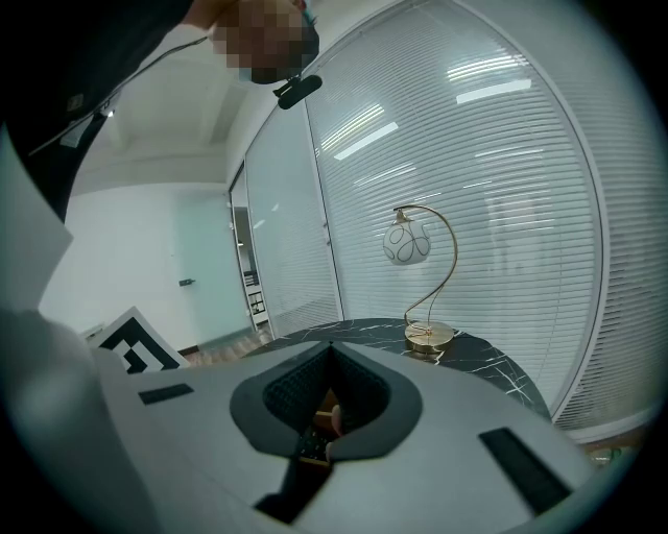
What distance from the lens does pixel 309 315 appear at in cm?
108.9

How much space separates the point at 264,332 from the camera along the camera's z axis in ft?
7.936

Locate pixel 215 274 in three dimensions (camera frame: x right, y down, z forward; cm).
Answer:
(-181.7, 18.2, 209.0)

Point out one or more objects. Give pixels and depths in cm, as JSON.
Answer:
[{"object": "lamp", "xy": [409, 243], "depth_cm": 36.9}]

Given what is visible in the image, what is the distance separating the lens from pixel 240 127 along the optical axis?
155.8cm

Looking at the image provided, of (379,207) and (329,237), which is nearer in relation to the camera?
(379,207)

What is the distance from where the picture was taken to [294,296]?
3.880ft

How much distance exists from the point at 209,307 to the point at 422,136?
2.906 meters

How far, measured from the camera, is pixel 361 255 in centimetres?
71.9

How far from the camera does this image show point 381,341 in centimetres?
47.2

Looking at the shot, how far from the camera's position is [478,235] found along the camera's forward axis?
400 mm

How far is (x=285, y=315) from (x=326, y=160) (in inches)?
49.76

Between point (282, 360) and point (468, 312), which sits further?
point (468, 312)

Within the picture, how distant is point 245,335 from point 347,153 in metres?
2.843

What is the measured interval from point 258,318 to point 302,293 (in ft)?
6.410

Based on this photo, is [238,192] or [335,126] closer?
[335,126]

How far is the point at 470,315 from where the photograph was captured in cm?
44.3

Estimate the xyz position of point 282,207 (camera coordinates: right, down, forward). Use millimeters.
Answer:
(-384, -421, 1112)
